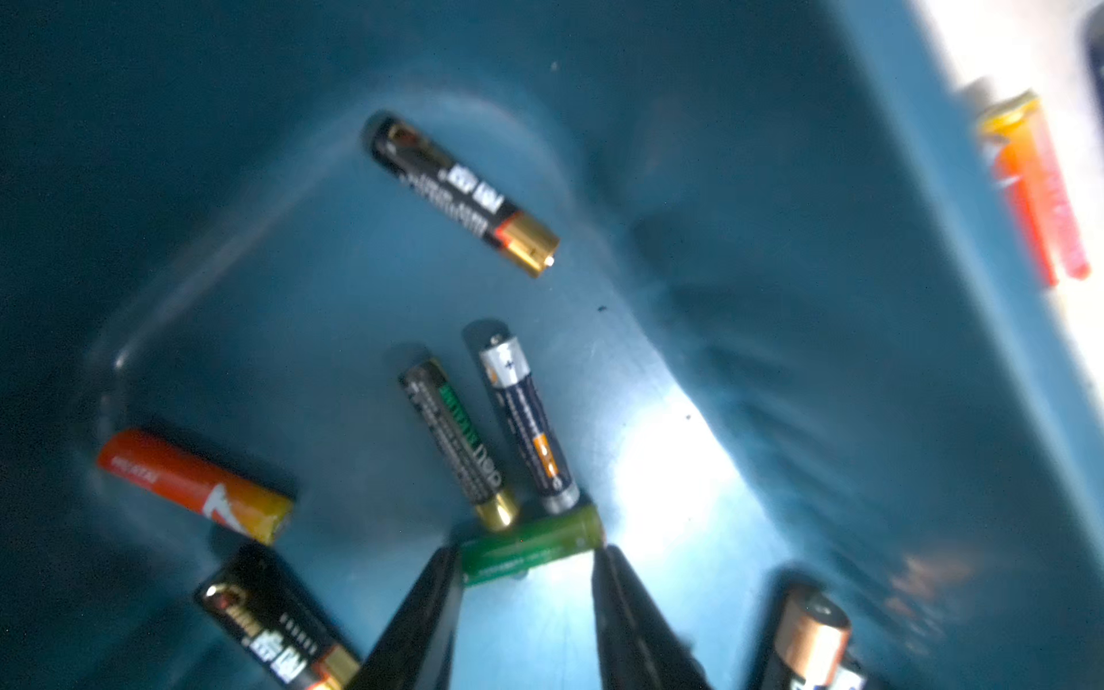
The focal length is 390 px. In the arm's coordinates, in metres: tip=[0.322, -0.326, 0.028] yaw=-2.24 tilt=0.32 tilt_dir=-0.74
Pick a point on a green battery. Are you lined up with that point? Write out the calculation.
Green battery: at (565, 535)
Where the gripper would land: (538, 563)
Gap right in the image ~ 0.006 m
Gap up in the image ~ 0.006 m
Image right, in the arm's axes = (cos(yaw), sin(yaw)) = (cos(-2.24), sin(-2.24)) = (-0.620, -0.784)
Image up, in the arm's axes = (-sin(yaw), cos(yaw)) = (0.784, -0.620)
Move = gap right * image right + gap up * image up = 0.006 * (-0.620, -0.784) + 0.006 * (0.784, -0.620) = (0.001, -0.008) m
Target = tip + move = (0.322, -0.326) + (0.001, -0.008) = (0.323, -0.334) m
Distance to move = sqrt(0.001**2 + (-0.008)**2) = 0.008 m
Lined up (within 0.02 m)? 0.008 < 0.02, so yes
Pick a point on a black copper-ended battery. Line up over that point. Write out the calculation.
Black copper-ended battery: at (462, 195)
Where the gripper would land: (538, 563)
Gap right in the image ~ -0.016 m
Gap up in the image ~ 0.082 m
Image right, in the arm's axes = (cos(yaw), sin(yaw)) = (cos(-2.24), sin(-2.24)) = (-0.620, -0.784)
Image up, in the arm's axes = (-sin(yaw), cos(yaw)) = (0.784, -0.620)
Move = gap right * image right + gap up * image up = -0.016 * (-0.620, -0.784) + 0.082 * (0.784, -0.620) = (0.074, -0.038) m
Target = tip + move = (0.322, -0.326) + (0.074, -0.038) = (0.396, -0.364) m
Distance to move = sqrt(0.074**2 + (-0.038)**2) = 0.083 m
Already lined up (within 0.02 m)? 0.083 >= 0.02, so no
